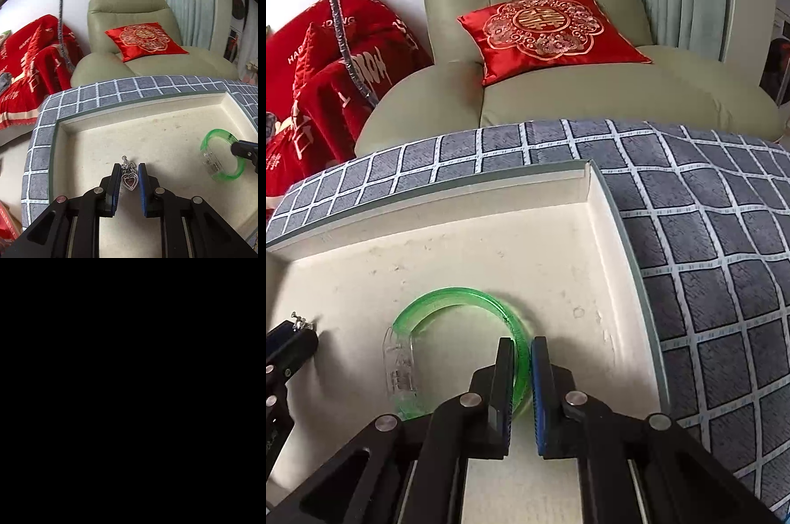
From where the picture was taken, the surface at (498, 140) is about 0.223 meters away.
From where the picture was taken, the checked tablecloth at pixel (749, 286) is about 0.132 meters away.
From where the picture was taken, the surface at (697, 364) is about 0.117 meters away.
